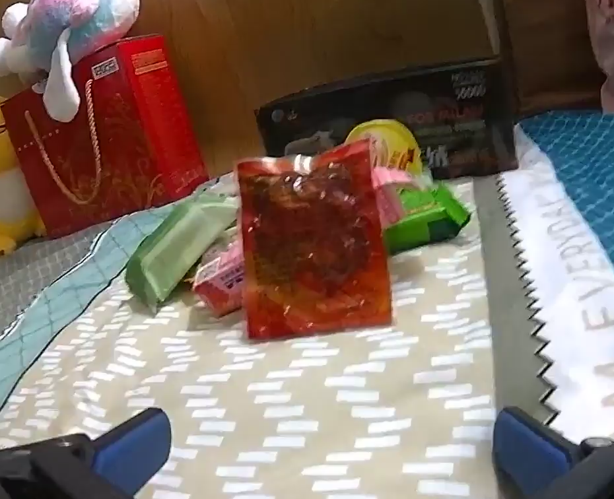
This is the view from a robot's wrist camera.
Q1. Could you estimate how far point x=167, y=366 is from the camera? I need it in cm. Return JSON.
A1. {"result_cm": 23.4}

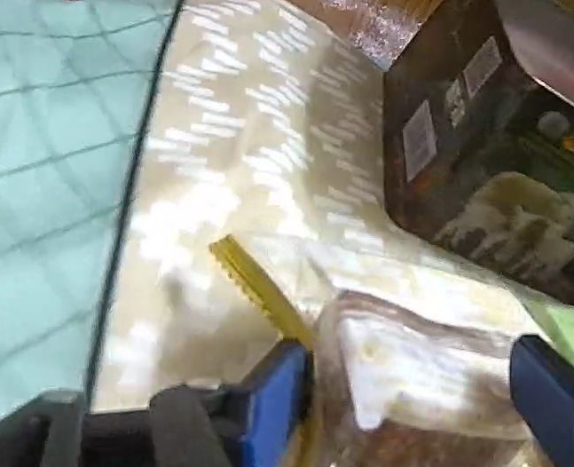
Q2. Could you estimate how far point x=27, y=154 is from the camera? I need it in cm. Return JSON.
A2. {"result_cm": 19.0}

